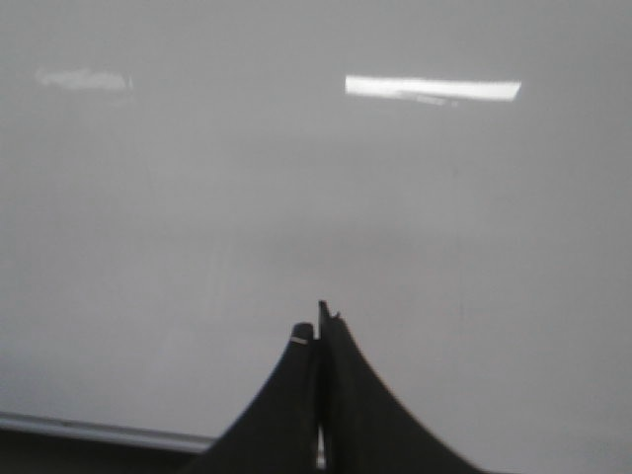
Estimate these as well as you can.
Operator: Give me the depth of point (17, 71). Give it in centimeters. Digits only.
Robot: 40.2
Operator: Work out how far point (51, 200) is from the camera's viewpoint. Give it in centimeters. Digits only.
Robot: 41.8
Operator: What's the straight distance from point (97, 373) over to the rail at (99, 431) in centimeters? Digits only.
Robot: 6.3
